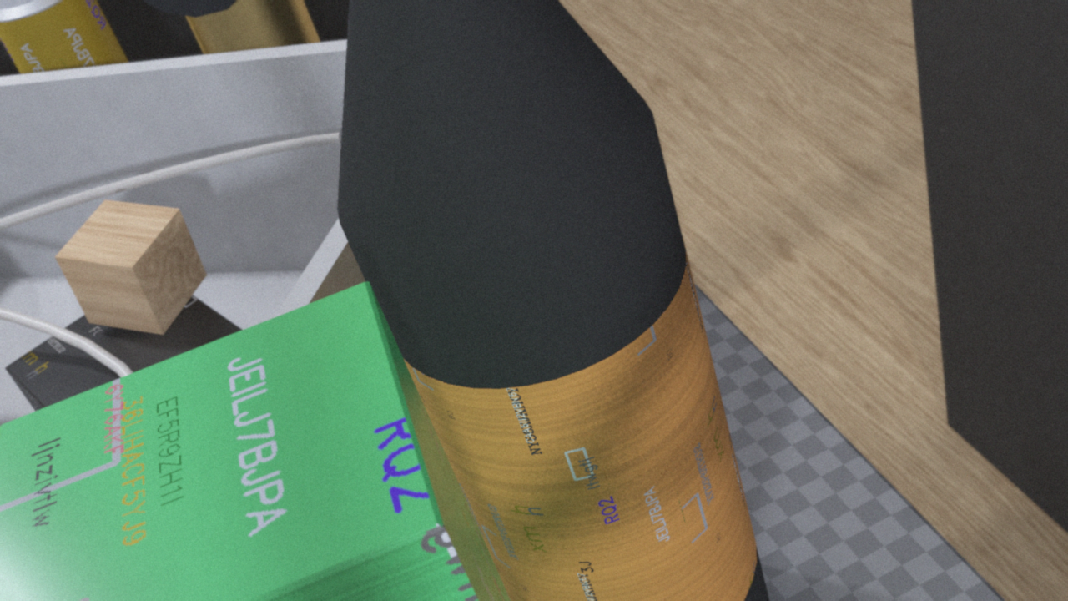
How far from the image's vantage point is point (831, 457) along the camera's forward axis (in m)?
0.436

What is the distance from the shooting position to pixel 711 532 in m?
0.326

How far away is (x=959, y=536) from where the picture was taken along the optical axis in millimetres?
1120

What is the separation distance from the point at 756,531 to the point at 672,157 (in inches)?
52.73

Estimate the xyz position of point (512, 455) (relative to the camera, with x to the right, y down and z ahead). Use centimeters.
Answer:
(-0.5, 3.7, 29.3)

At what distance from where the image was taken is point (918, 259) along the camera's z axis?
1425 millimetres

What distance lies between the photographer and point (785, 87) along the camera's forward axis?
1.787m

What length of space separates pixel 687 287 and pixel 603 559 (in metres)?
0.074

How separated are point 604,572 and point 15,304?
1.512 ft

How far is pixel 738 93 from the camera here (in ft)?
5.935

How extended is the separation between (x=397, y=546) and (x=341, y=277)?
0.229 m

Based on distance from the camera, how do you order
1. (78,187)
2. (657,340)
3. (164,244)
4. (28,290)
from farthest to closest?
(28,290)
(78,187)
(164,244)
(657,340)

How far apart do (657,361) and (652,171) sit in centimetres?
4.5

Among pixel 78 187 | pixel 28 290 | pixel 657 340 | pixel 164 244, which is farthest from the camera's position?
pixel 28 290

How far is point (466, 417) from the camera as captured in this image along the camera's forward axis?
0.290 metres

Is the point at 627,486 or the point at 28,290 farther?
the point at 28,290

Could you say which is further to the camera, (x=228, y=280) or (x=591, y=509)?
(x=228, y=280)

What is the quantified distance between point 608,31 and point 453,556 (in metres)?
1.956

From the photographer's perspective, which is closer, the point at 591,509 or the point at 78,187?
the point at 591,509

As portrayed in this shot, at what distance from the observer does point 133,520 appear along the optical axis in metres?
0.195

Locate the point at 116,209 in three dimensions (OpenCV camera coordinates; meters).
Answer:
(-0.159, -0.035, 0.472)

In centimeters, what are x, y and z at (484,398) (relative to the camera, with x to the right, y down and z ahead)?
(-1.1, 2.2, 28.2)

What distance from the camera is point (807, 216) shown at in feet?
5.055
